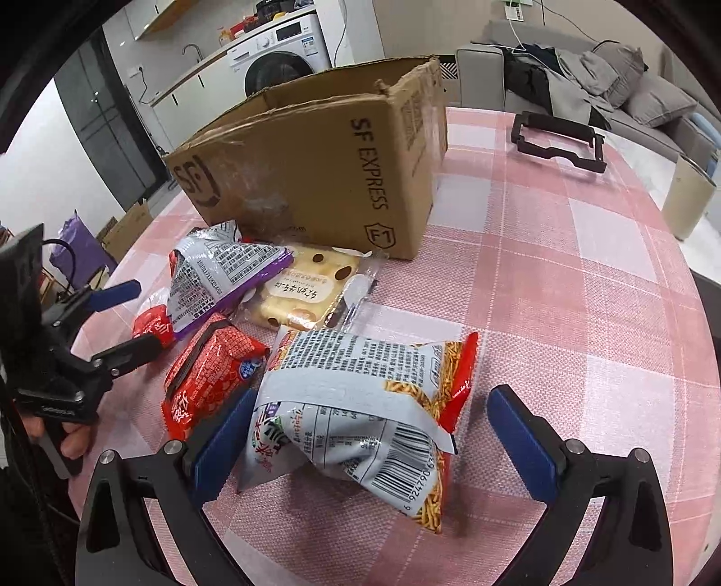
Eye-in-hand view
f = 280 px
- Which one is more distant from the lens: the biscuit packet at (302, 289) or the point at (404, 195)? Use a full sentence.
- Measured from the camera, the farther of the biscuit packet at (302, 289) and the point at (404, 195) is the biscuit packet at (302, 289).
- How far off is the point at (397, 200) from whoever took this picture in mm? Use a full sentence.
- Looking through the camera, the point at (397, 200) is about 139 mm away.
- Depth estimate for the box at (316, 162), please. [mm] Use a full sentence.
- From where the picture was taken, the box at (316, 162) is about 132 mm away.
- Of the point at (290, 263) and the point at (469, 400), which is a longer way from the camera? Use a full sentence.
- Of the two, the point at (290, 263) and the point at (469, 400), the farther is the point at (290, 263).
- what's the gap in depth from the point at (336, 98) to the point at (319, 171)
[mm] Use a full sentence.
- The point at (319, 171) sits deeper in the scene than the point at (336, 98), by 38 mm.
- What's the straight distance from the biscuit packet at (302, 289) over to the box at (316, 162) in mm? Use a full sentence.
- Measured in 3D, the distance from the biscuit packet at (302, 289) to the box at (316, 162) is 75 mm.
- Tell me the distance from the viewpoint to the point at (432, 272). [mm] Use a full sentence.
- The range from the camera to the point at (432, 272) is 173 mm.
